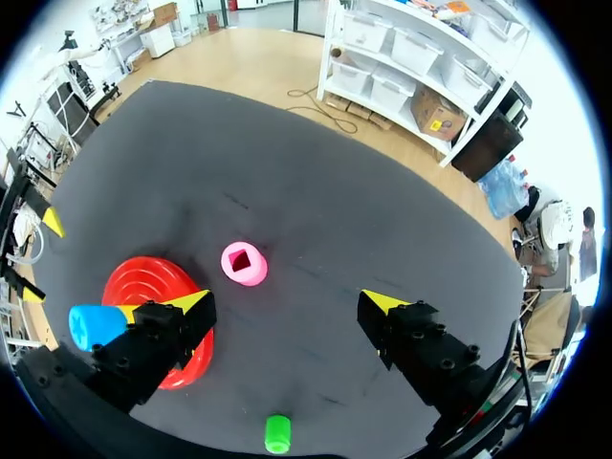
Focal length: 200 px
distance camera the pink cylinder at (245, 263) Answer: 18.3 centimetres.
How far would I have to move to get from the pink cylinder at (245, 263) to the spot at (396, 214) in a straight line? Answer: 19.7 centimetres.
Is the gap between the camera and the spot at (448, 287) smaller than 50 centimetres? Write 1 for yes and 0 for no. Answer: 1
